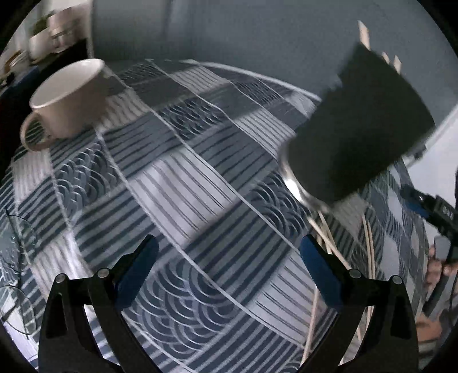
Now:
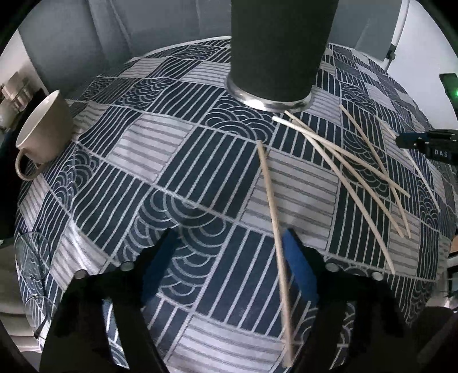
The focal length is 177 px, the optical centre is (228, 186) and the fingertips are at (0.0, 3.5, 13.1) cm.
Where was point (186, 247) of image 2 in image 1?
[195, 319]
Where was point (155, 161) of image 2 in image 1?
[186, 222]
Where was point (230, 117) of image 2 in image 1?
[272, 201]
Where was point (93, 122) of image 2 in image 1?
[125, 121]
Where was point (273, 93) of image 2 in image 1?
[315, 187]
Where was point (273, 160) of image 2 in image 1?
[293, 262]
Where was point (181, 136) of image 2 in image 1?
[220, 204]
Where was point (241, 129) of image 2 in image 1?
[278, 220]
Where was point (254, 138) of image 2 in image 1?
[286, 235]
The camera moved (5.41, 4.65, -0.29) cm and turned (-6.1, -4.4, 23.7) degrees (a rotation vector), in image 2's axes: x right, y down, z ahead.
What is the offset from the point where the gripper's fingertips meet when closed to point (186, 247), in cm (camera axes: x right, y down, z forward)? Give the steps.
Match in image 1: (195, 319)
Lens distortion: too large to triangulate
Estimated depth ≈ 11.9 cm
Right of the camera ≈ -3.0 cm
Down from the camera ≈ 4.4 cm
Offset = (right, down, depth) - fingertips = (-3.0, 4.4, 11.9) - (0.0, 3.5, 13.1) = (-3.0, 0.9, -1.2) cm
Between the fingers? maybe
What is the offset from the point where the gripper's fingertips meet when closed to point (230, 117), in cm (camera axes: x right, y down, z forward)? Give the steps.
Match in image 1: (272, 201)
Lens distortion: small
Without the rotation = (272, 201) rotated by (6.1, 4.4, -23.7) degrees = (285, 161)
Shift in x = 285 - 230 = 55 px
Pixels from centre = 285 - 228 = 57 px
Depth = (focal length * move right - pixels from centre * move ahead) / shift = (177 * 5.41 - 57 * (-0.29)) / 55 = (957.57 - (-16.53)) / 55 = 974.1 / 55 = 17.7 cm
Right of the camera ≈ 0.2 cm
Down from the camera ≈ -7.3 cm
Offset = (right, down, depth) - fingertips = (0.2, -7.3, 17.7) - (0.0, 3.5, 13.1) = (0.2, -10.8, 4.6) cm
Between the fingers? no
